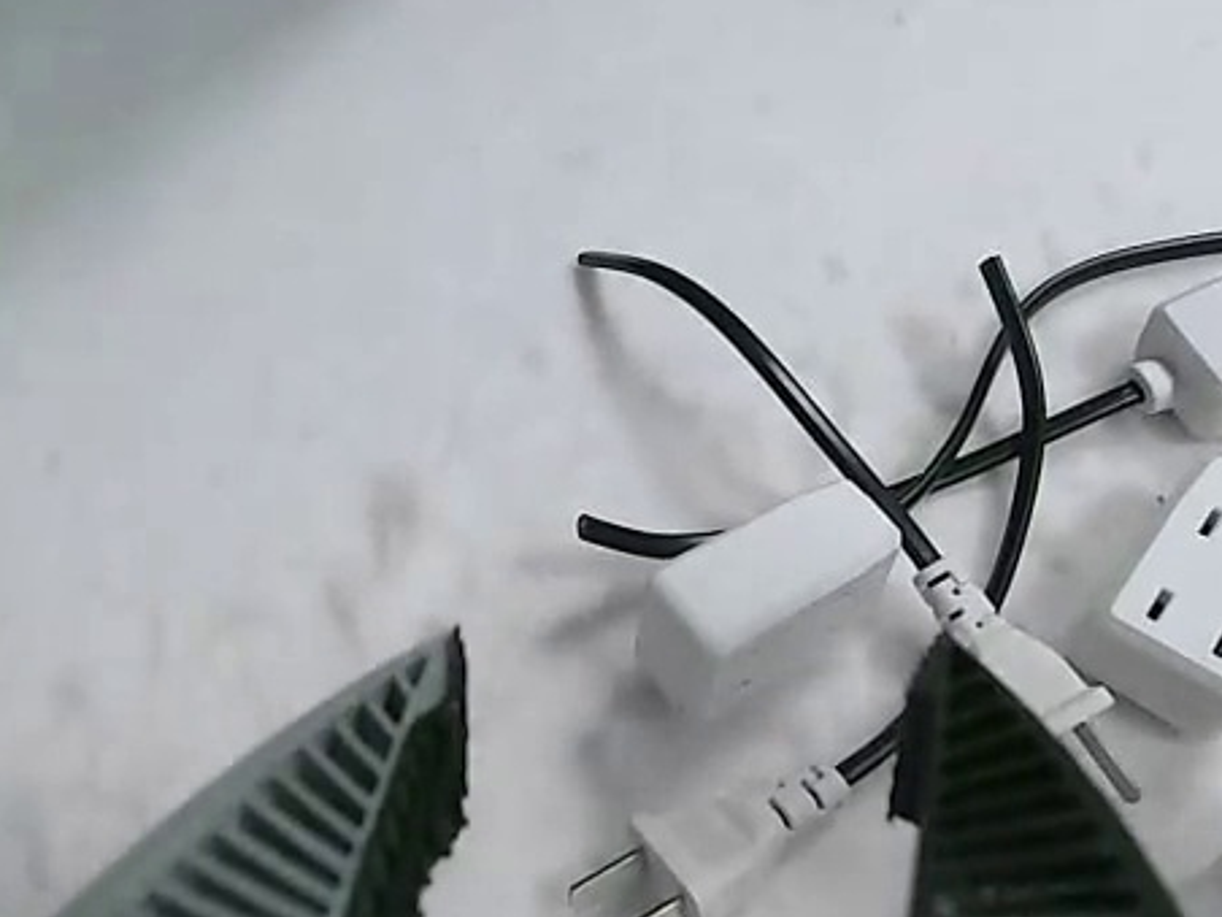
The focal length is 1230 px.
Physically, the white socket block @ (x=747, y=609) is about 48 mm in length.
